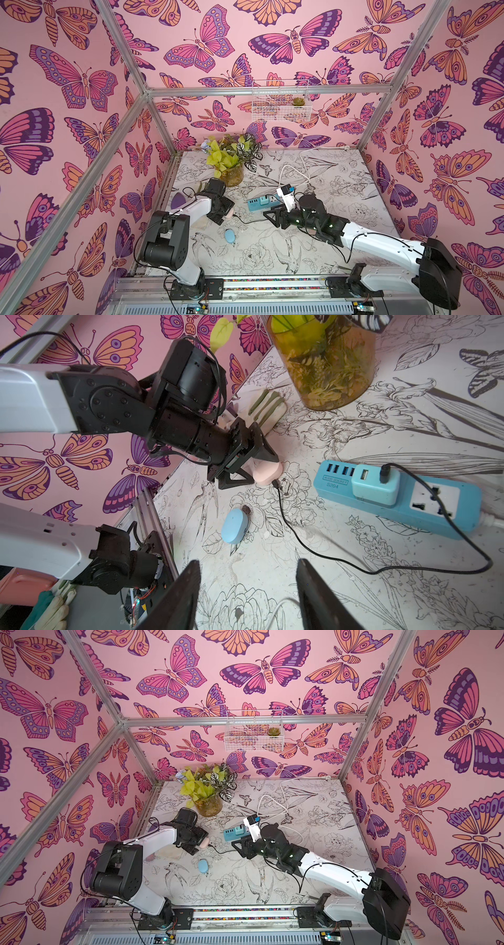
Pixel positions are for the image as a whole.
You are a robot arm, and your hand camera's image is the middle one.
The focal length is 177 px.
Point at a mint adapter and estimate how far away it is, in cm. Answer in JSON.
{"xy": [374, 487], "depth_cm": 18.3}
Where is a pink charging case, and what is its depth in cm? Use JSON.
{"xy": [266, 475], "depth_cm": 33.1}
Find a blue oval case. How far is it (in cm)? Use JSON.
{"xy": [235, 526], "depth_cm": 31.4}
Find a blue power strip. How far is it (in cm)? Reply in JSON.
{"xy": [333, 483], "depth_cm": 25.2}
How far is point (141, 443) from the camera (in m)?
0.581
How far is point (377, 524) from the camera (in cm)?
22.8
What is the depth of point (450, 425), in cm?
23.7
